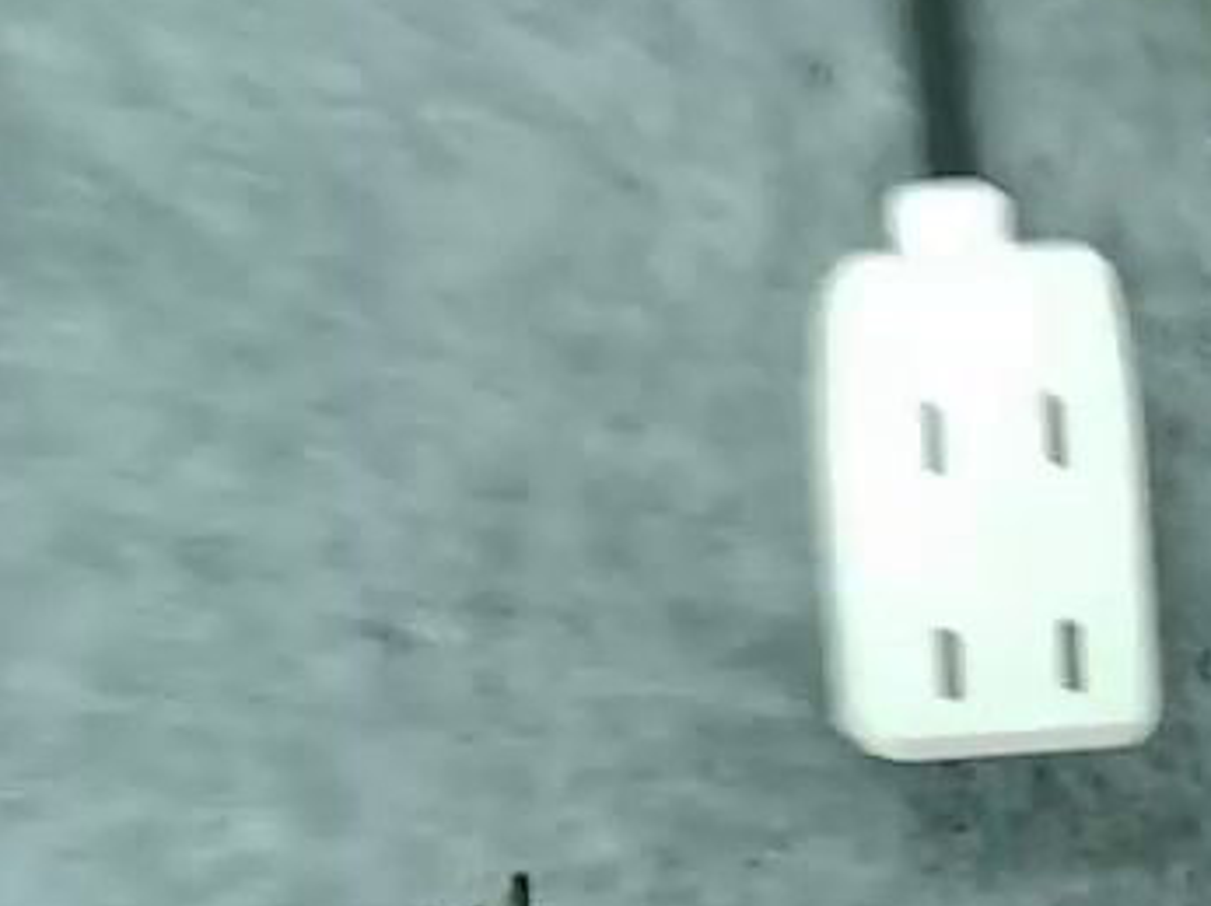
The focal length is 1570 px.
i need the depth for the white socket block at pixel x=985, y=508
Maybe 6.0 inches.
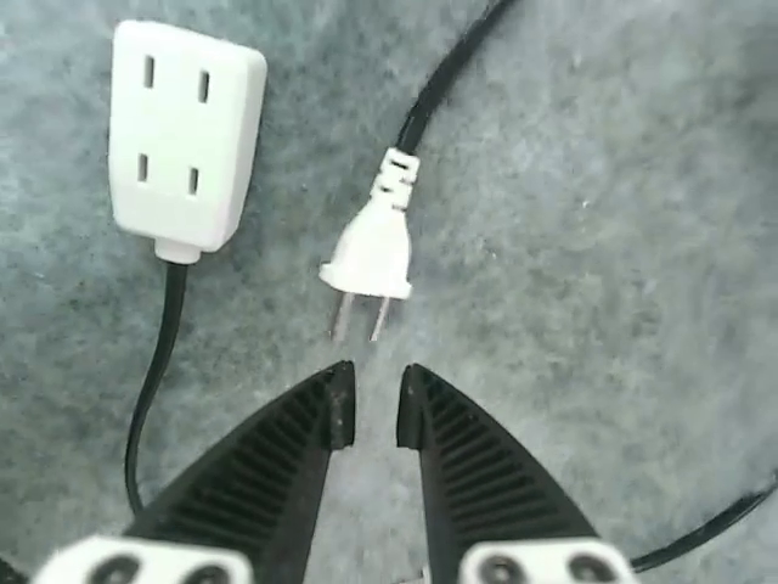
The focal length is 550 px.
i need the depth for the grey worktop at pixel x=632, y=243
Maybe 6.2 inches.
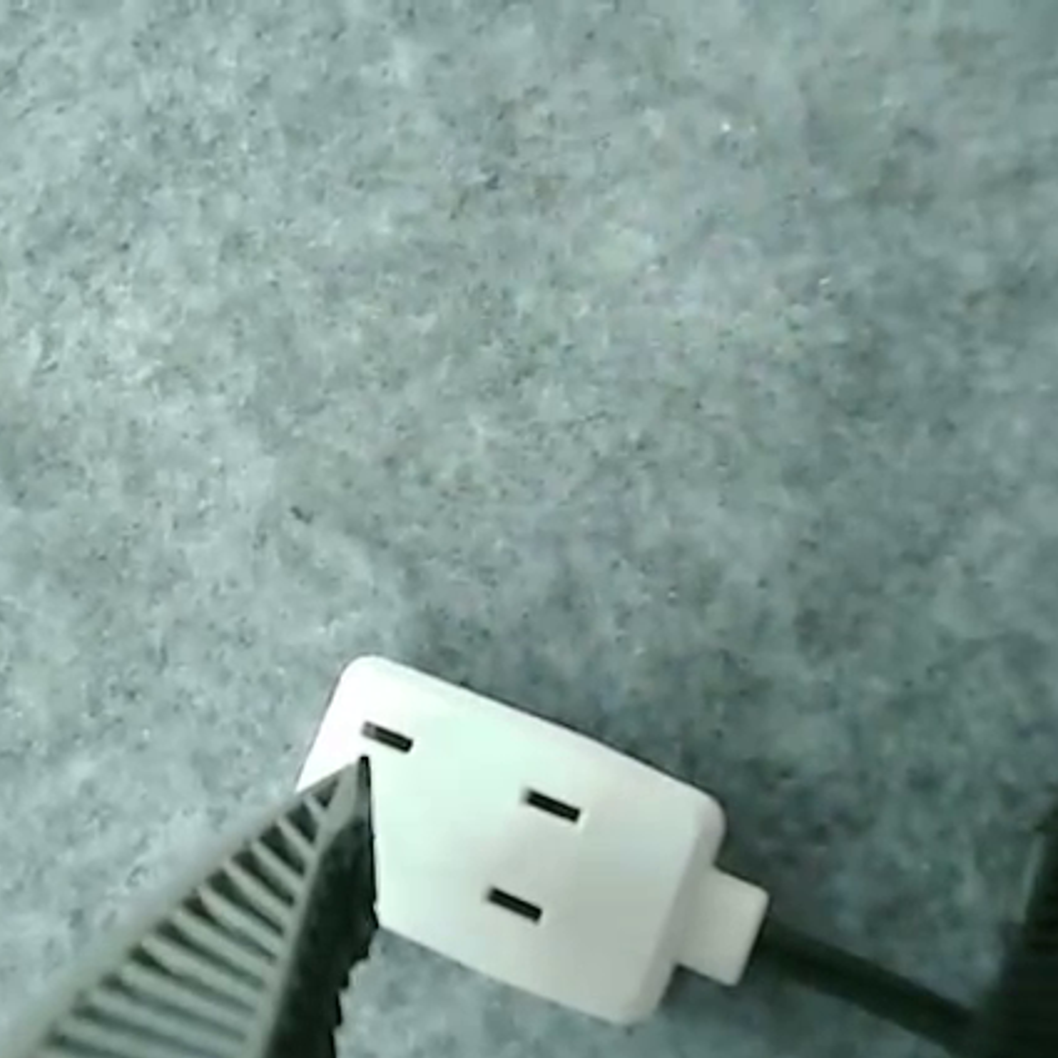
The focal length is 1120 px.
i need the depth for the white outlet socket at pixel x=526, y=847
Maybe 5.1 inches.
